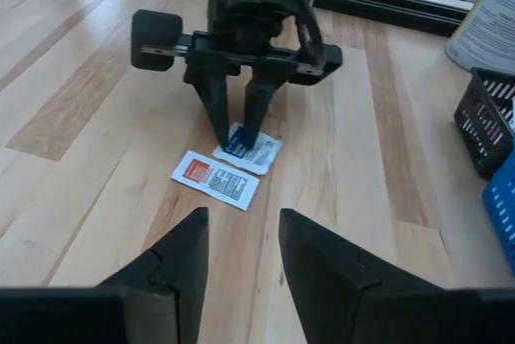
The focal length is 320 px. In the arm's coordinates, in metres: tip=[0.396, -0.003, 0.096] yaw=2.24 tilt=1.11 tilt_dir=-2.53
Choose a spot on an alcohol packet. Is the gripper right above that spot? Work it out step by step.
Alcohol packet: pixel (245, 152)
Going straight down, the gripper lands at: (207, 322)
Gap right in the picture ≈ 0.029 m
Gap up in the picture ≈ 0.138 m
Picture right, in the arm's axes = (cos(yaw), sin(yaw)) = (cos(2.24), sin(2.24)) = (-0.620, 0.784)
Picture up, in the arm's axes = (-sin(yaw), cos(yaw)) = (-0.784, -0.620)
Move = gap right * picture right + gap up * picture up = 0.029 * (-0.620, 0.784) + 0.138 * (-0.784, -0.620) = (-0.126, -0.063) m
Goal = tip + move = (0.396, -0.003) + (-0.126, -0.063) = (0.270, -0.066) m
Length of the move = sqrt((-0.126)^2 + (-0.063)^2) = 0.141 m
Lined up (within 0.02 m)? 0.141 >= 0.02, so no
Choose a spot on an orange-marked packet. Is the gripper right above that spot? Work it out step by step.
Orange-marked packet: pixel (214, 180)
Going straight down, the gripper lands at: (207, 322)
Gap right in the picture ≈ 0.002 m
Gap up in the picture ≈ 0.104 m
Picture right, in the arm's axes = (cos(yaw), sin(yaw)) = (cos(2.24), sin(2.24)) = (-0.620, 0.784)
Picture up, in the arm's axes = (-sin(yaw), cos(yaw)) = (-0.784, -0.620)
Move = gap right * picture right + gap up * picture up = 0.002 * (-0.620, 0.784) + 0.104 * (-0.784, -0.620) = (-0.083, -0.063) m
Goal = tip + move = (0.396, -0.003) + (-0.083, -0.063) = (0.313, -0.066) m
Length of the move = sqrt((-0.083)^2 + (-0.063)^2) = 0.104 m
Lined up (within 0.02 m)? 0.104 >= 0.02, so no
